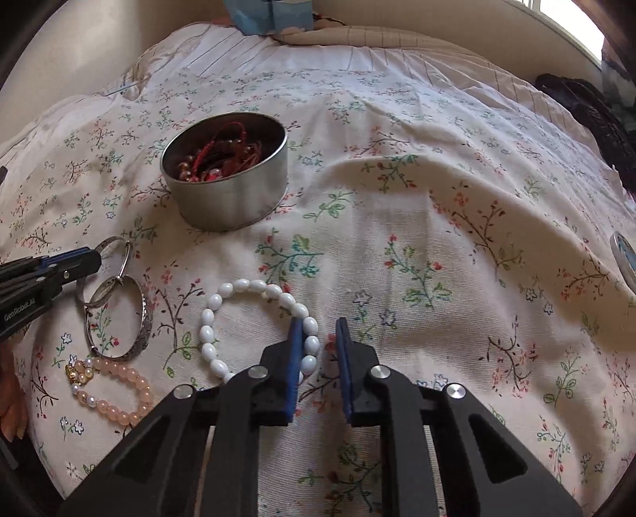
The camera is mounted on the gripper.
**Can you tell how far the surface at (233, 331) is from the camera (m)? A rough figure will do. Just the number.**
0.12

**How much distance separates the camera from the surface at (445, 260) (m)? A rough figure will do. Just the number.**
0.13

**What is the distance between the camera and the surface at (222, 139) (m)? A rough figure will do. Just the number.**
0.19

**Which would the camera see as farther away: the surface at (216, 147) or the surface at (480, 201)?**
surface at (216, 147)

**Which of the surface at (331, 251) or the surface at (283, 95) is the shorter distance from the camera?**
surface at (331, 251)

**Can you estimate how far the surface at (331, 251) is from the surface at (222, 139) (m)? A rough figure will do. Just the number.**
0.15

